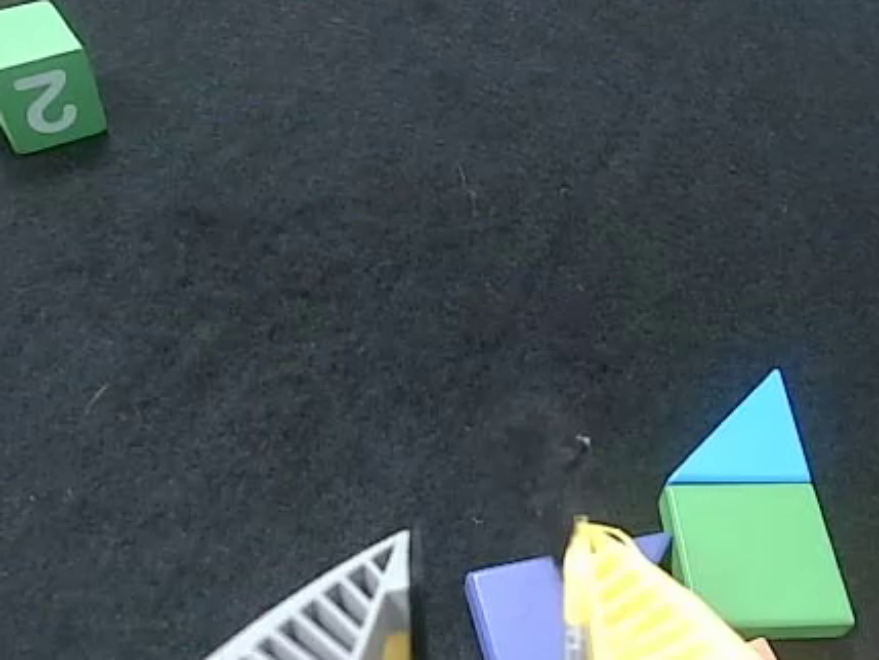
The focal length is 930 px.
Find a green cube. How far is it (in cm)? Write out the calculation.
Pixel: (33, 76)
Endpoints: (10, 6), (61, 145)
Apparent size = sqrt((61 - 10)^2 + (145 - 6)^2) = 148 px
Real size ≈ 4.1 cm
Distance from the camera = focal length * real size / apparent size = 930 * 4.1 / 148 = 25.8 cm
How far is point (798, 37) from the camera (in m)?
0.329
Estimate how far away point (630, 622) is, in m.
0.112
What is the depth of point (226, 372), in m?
0.228
